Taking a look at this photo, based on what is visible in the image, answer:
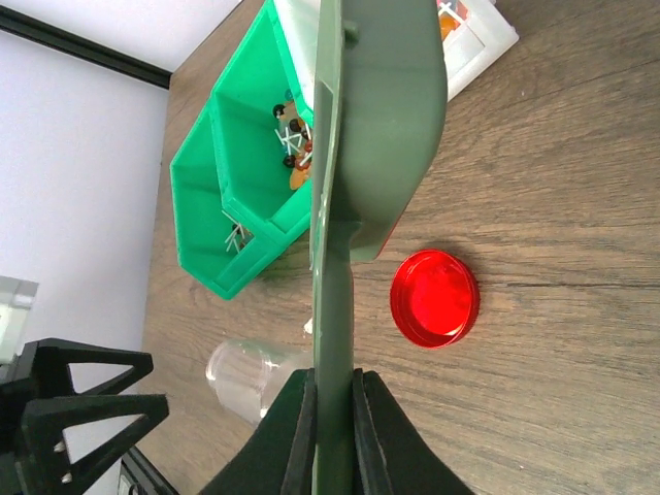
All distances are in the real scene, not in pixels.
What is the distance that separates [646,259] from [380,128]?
0.608 feet

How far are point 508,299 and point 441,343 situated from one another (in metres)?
0.051

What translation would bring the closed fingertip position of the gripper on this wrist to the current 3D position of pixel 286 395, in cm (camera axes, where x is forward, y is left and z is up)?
(-1.8, 1.0, 0.6)

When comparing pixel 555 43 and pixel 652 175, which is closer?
pixel 652 175

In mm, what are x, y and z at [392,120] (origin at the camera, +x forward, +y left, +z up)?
(75, -12, 24)

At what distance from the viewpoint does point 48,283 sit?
27.71 inches

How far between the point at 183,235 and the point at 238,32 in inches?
13.08

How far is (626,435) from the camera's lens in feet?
0.618

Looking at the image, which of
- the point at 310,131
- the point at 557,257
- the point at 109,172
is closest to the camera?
the point at 557,257

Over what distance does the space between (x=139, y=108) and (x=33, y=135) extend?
19.9cm

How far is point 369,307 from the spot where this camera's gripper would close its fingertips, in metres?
0.231

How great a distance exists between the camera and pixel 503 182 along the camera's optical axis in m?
0.249

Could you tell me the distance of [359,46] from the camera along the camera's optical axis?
0.243ft

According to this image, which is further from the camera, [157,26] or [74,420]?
[157,26]

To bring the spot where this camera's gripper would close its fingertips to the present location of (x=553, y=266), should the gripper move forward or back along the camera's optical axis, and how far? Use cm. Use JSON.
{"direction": "forward", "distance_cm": 12.6}

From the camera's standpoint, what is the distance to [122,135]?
798 mm

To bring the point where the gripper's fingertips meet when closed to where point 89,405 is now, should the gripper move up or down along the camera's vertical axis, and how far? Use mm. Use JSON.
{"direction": "down", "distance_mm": 59}

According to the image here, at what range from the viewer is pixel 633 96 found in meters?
0.201

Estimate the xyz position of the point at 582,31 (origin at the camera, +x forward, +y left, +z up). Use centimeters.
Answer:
(22.4, -14.3, 12.1)

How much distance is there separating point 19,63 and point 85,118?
12.5 cm

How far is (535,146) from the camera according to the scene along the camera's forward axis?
0.236m

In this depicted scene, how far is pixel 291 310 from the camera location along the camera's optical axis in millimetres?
402

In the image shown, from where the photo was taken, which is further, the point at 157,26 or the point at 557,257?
the point at 157,26

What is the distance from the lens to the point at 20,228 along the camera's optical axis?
682 millimetres

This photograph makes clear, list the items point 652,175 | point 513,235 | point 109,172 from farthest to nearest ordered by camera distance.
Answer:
1. point 109,172
2. point 513,235
3. point 652,175

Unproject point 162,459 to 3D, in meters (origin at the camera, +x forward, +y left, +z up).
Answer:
(0.613, 0.255, -0.326)

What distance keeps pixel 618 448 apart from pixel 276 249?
0.914 ft
